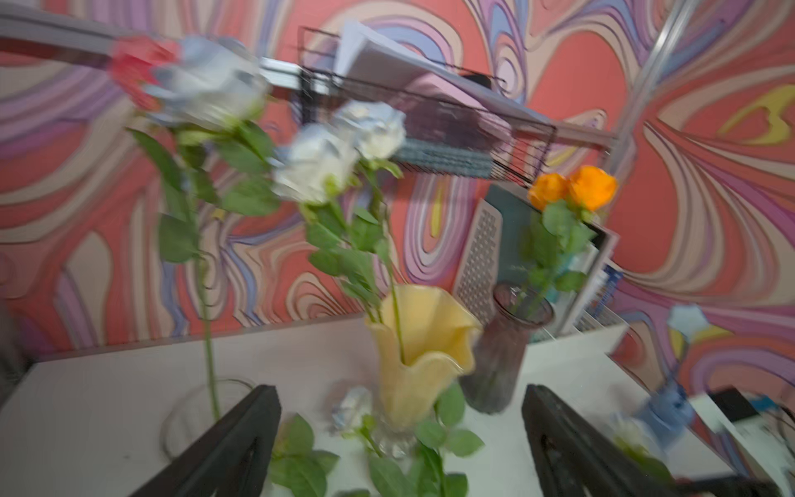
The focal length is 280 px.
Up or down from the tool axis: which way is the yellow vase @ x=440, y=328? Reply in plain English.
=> To aim directly at the yellow vase @ x=440, y=328, the end effector must shift, in its own frame, down.
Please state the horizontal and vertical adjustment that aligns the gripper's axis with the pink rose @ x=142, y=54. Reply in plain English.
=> The in-plane displacement from the gripper axis to the pink rose @ x=142, y=54 amounts to 20.9 cm to the left and 11.6 cm up.
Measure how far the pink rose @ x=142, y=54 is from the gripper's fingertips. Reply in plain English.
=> Straight-line range from the fingertips to the pink rose @ x=142, y=54: 31.5 cm.
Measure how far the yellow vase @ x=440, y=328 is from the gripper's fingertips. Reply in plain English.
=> Straight-line range from the fingertips to the yellow vase @ x=440, y=328: 32.6 cm.
